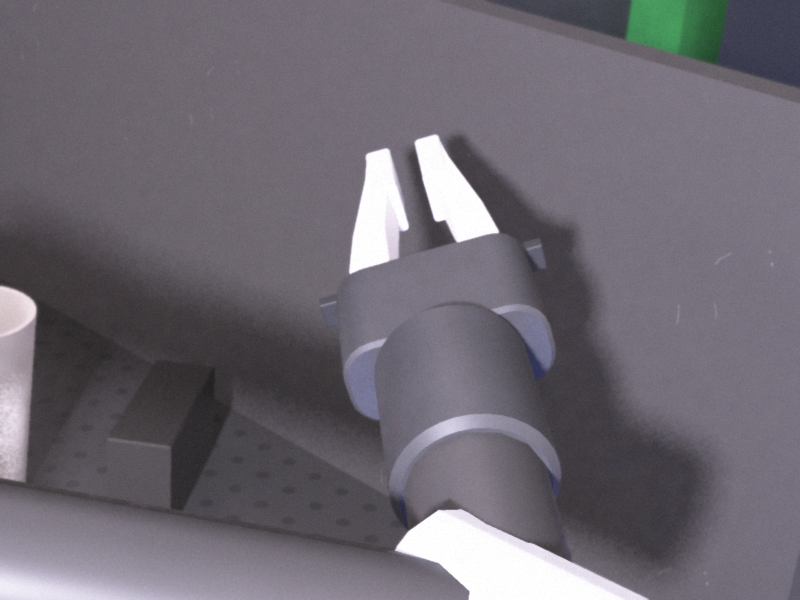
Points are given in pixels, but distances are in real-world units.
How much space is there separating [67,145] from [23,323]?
230 millimetres

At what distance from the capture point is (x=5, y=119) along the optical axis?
98.2cm

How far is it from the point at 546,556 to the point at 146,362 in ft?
1.997

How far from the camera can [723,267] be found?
631 mm

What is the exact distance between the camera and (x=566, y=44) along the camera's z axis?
2.144 ft

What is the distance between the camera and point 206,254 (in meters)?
0.875

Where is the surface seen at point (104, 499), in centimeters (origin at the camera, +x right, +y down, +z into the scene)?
(-7.4, 5.0, 35.7)

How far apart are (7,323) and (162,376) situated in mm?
92

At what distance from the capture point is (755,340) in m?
0.631

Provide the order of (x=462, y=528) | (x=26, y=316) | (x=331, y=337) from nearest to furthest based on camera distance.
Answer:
(x=462, y=528) → (x=26, y=316) → (x=331, y=337)

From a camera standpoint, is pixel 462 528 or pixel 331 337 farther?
pixel 331 337

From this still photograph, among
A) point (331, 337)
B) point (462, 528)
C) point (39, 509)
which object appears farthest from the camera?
point (331, 337)

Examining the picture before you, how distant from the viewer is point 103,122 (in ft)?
2.978

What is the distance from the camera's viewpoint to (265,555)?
35.1 centimetres

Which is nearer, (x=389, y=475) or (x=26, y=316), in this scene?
(x=389, y=475)

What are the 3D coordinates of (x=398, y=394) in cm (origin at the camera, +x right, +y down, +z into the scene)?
(0.0, 3.0, 45.3)

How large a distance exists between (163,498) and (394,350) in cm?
33.0

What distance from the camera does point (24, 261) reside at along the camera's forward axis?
101.7 centimetres

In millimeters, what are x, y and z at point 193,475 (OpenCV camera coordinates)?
(-117, 100, 813)

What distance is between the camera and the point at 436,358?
454 mm

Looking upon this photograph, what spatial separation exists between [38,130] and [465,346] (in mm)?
581

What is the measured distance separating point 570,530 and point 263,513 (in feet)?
0.578

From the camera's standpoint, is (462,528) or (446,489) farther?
(446,489)
